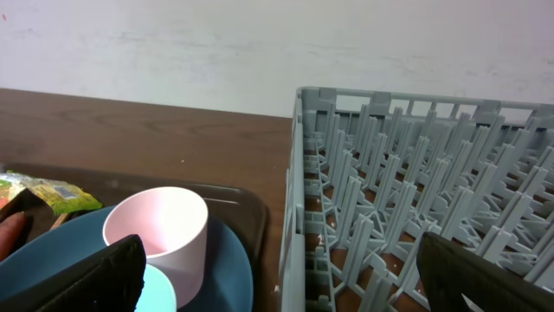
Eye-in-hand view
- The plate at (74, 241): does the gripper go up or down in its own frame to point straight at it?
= down
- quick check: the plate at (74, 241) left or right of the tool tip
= left
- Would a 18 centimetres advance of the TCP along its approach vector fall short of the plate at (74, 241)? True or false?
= false
